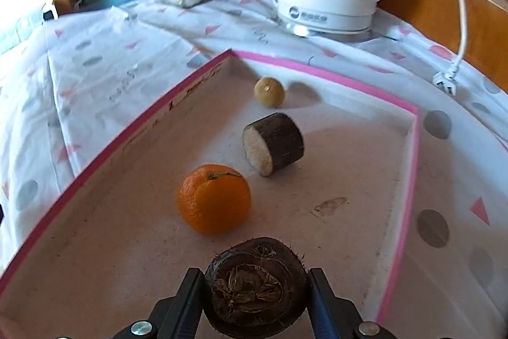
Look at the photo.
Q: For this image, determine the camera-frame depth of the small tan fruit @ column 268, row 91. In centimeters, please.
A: around 20.5 centimeters
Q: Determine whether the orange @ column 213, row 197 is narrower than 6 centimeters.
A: yes
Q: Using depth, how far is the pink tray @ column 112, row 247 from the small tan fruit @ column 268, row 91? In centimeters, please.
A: around 15.7 centimeters
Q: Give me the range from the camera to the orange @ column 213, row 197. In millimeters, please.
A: around 134 millimeters
